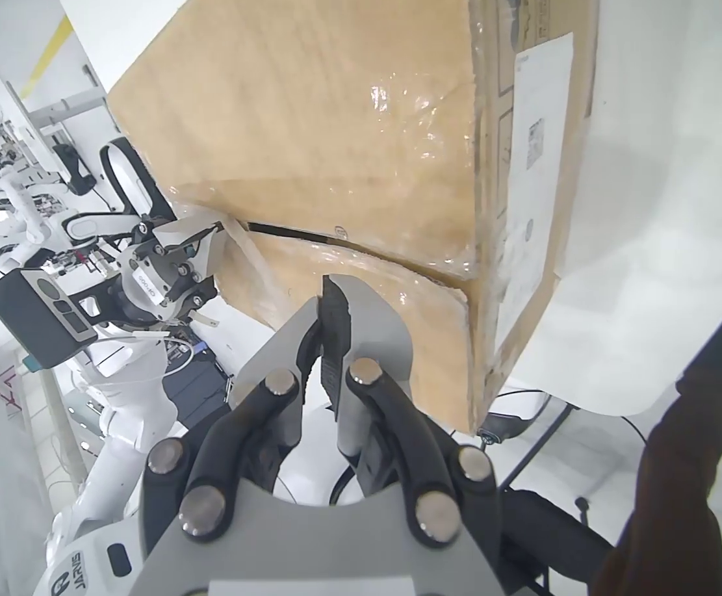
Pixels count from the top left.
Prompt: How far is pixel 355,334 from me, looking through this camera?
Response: The camera is 3.8 in from pixel 355,334.

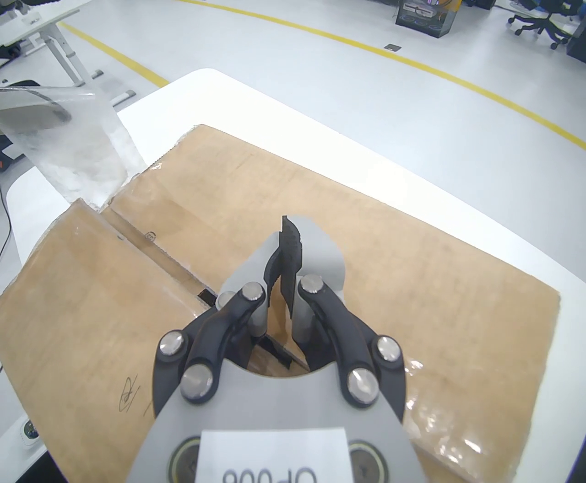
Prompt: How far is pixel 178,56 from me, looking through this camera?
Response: The camera is 74.2 in from pixel 178,56.

